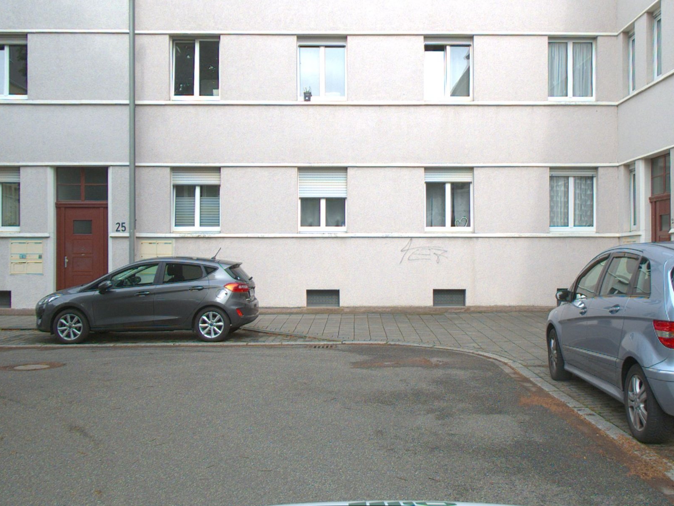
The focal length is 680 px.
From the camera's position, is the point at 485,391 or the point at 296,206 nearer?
the point at 485,391

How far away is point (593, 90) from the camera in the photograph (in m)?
16.3

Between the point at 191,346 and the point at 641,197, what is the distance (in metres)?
10.6

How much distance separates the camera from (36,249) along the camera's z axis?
53.1ft

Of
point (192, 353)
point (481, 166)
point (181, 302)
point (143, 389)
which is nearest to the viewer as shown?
point (143, 389)

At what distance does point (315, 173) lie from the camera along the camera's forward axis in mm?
16402

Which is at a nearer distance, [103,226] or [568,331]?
[568,331]

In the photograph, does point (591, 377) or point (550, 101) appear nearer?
point (591, 377)

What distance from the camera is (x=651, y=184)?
14788mm

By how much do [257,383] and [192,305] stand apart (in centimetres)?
454

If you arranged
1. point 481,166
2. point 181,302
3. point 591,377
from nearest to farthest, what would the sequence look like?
point 591,377 → point 181,302 → point 481,166

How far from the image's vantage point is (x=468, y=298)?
16167 mm

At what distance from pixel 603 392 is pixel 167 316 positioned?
25.4ft

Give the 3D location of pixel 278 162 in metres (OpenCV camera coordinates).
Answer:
(-1.40, -2.06, 16.27)

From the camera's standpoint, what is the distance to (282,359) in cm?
991

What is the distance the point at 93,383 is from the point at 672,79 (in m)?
11.9

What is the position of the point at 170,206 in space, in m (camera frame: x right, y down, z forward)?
(-3.95, -1.04, 16.38)

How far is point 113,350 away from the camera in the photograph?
37.8 ft

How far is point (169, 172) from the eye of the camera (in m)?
16.4

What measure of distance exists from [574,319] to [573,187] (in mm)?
9684

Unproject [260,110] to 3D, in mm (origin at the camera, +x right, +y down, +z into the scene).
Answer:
(-1802, -3231, 16243)

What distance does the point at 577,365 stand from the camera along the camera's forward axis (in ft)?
25.1

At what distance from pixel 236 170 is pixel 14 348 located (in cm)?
635
